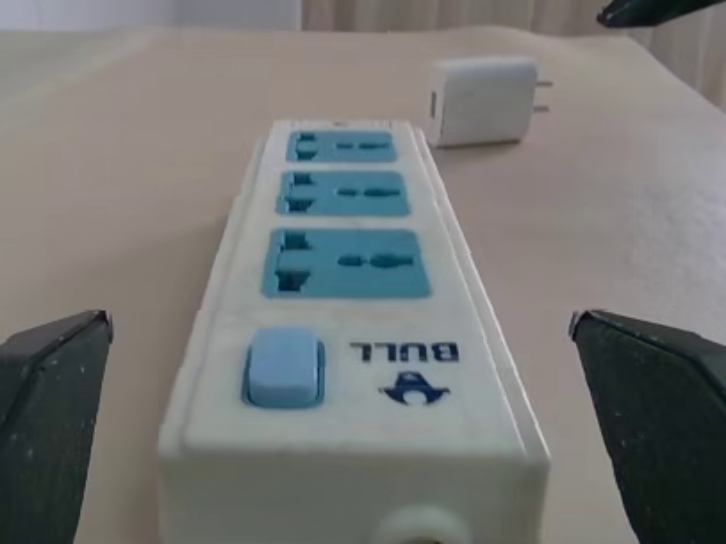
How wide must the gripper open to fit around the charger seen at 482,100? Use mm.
48
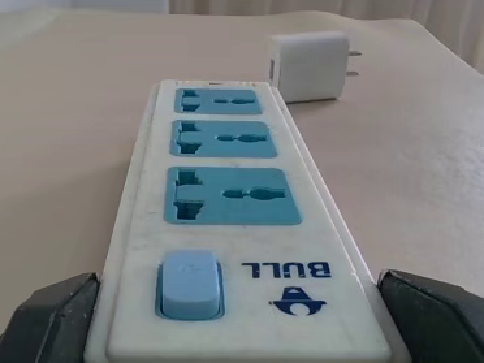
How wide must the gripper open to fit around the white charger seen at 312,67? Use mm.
47
